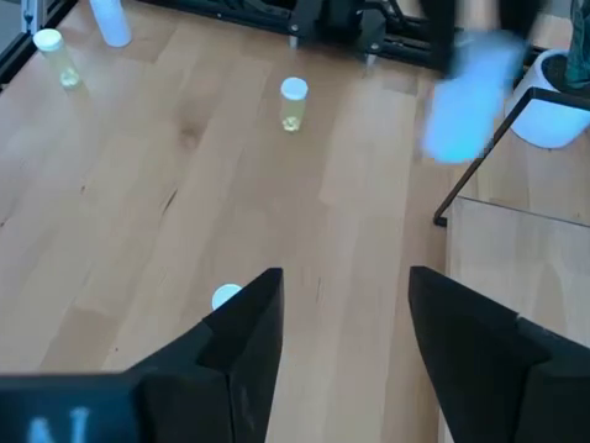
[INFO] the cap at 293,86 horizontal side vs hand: left
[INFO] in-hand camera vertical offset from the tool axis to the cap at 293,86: 40 mm up
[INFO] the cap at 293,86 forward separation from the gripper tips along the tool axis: 344 mm
